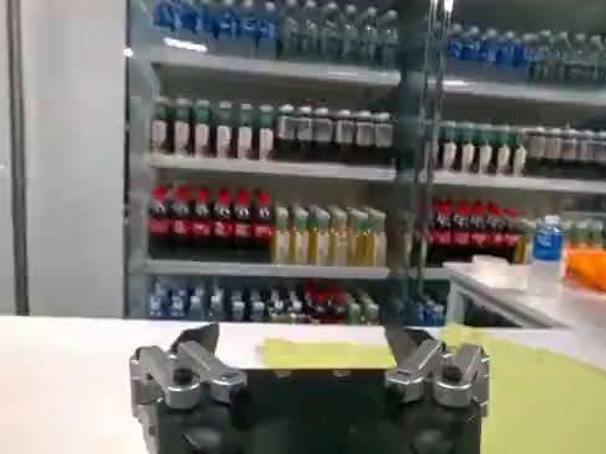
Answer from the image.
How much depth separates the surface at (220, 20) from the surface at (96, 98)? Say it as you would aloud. forty-three centimetres
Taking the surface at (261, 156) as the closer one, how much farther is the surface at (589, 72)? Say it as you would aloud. twenty-two centimetres
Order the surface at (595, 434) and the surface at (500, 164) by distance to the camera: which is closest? the surface at (595, 434)
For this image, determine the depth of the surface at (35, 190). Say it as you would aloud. one hundred eighty-three centimetres
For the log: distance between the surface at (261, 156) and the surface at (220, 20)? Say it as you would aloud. forty-eight centimetres
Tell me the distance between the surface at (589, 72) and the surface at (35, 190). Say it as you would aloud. two hundred forty-two centimetres
